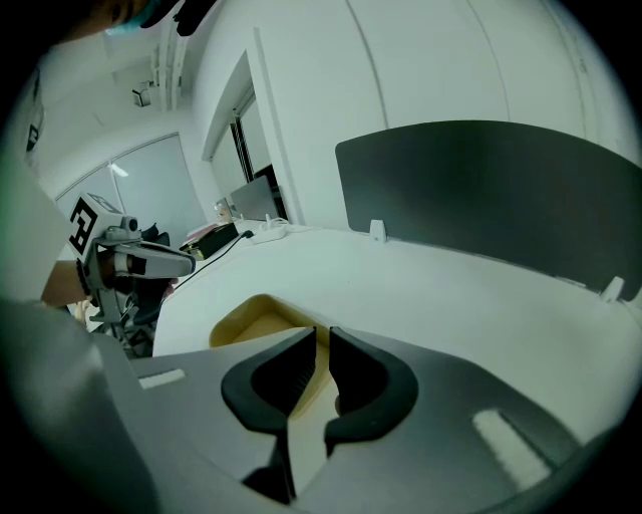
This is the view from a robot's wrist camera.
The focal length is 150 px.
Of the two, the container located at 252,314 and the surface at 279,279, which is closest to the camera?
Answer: The container located at 252,314.
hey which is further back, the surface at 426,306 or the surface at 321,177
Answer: The surface at 321,177.
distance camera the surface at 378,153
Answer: 0.269 m.
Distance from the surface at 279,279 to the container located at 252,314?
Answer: 0.121 m.
